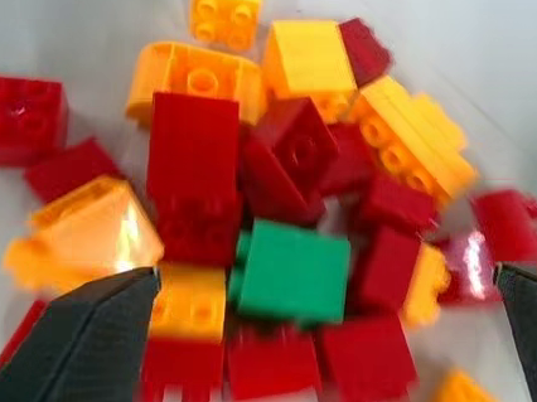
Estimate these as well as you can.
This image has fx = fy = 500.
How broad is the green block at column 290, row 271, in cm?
roughly 3.9 centimetres
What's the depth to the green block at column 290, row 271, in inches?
roughly 6.6 inches
